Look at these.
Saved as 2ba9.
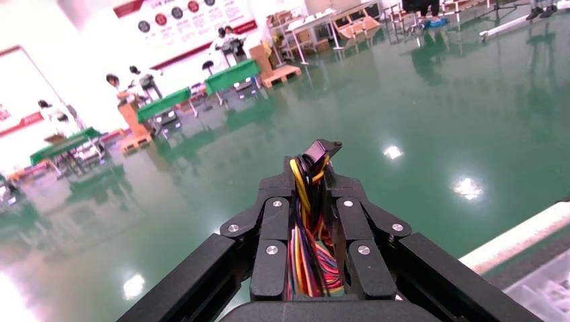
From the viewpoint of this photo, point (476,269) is 37.2 cm away.
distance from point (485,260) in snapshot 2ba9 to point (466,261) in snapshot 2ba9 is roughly 2.1 cm
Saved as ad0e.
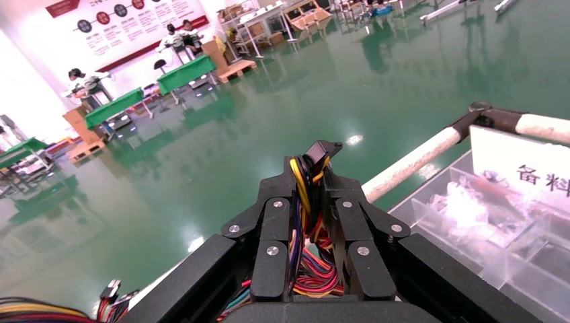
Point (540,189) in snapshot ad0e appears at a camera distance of 32.8 cm.
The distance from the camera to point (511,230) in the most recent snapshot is 31.1 cm.
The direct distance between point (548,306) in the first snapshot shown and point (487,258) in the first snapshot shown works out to 7.4 cm.
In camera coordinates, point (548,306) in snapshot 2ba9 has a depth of 34.2 cm.
